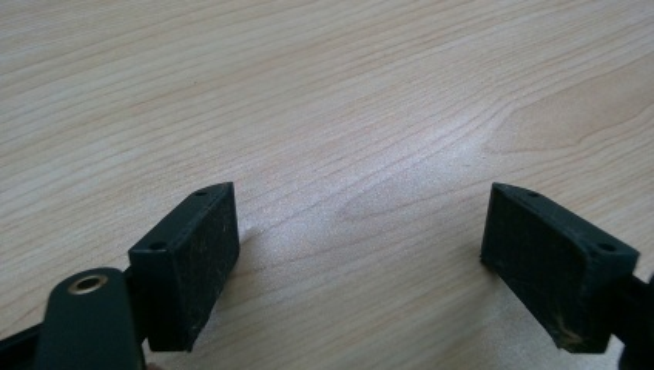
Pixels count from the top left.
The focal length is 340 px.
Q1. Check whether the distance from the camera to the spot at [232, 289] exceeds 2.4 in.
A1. yes

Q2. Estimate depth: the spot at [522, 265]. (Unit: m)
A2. It's about 0.078 m away.

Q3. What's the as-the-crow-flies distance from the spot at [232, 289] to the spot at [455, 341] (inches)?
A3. Looks like 2.6 in.

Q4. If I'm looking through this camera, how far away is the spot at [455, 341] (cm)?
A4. Depth: 9.3 cm.

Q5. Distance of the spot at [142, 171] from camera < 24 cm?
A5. yes

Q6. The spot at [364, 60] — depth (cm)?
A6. It's 14.5 cm away.

